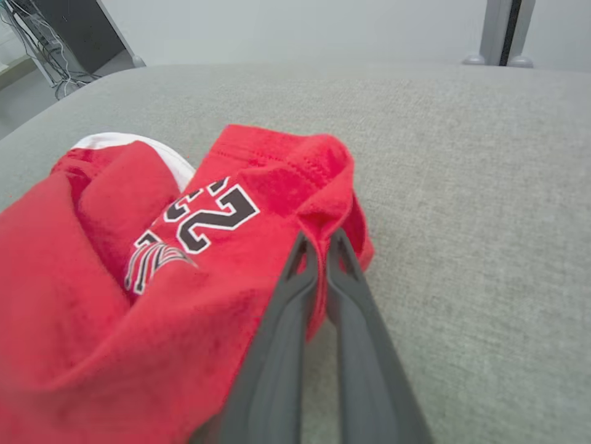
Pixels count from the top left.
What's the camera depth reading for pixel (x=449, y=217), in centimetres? Around 14.1cm.
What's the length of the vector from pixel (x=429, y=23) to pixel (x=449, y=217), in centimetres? Around 47.5cm.
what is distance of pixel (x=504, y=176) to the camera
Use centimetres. Around 14.8cm.
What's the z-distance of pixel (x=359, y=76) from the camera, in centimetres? Around 27.1cm.
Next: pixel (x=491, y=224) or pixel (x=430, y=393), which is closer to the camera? Pixel (x=430, y=393).
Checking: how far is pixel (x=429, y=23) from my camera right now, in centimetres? Around 46.0cm.
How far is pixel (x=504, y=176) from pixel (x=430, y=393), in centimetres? Around 11.6cm.
